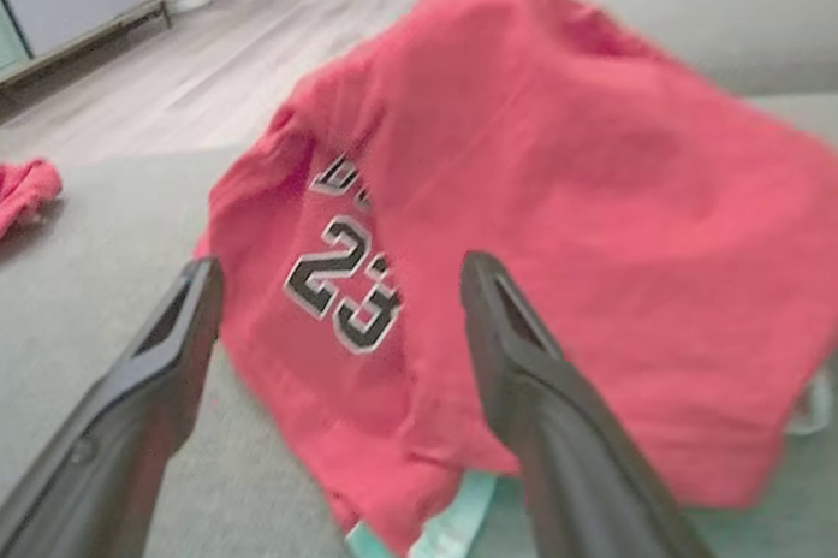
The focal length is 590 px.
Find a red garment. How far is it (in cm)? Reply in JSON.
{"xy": [506, 134], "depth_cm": 17.6}
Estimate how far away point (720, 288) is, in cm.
14.9
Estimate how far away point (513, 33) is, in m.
0.182
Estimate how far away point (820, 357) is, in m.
0.134
